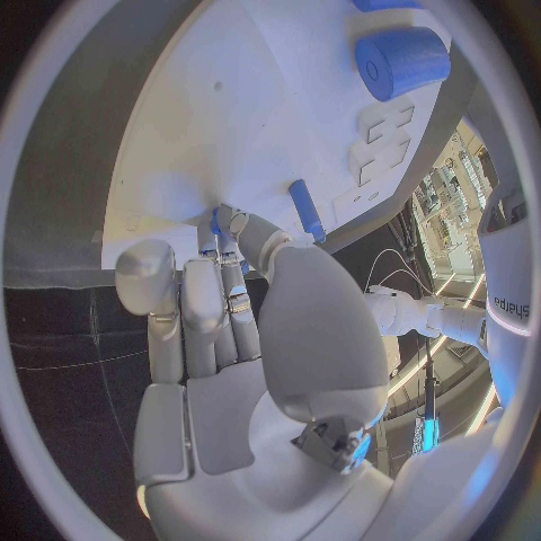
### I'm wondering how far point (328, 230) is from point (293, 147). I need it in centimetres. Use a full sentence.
The distance separating point (293, 147) and point (328, 230) is roughly 24.7 centimetres.

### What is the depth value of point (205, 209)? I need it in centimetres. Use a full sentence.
Relative to the camera, point (205, 209) sits at a depth of 12.2 centimetres.

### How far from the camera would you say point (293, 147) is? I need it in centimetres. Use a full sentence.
The range from the camera to point (293, 147) is 10.0 centimetres.

